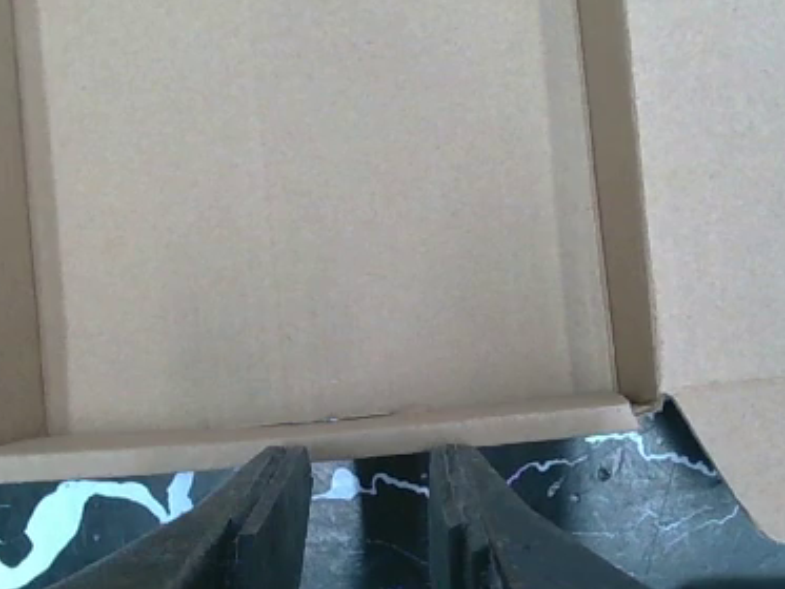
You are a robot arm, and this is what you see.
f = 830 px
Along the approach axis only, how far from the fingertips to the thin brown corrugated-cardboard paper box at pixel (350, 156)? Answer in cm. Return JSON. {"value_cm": 6.8}
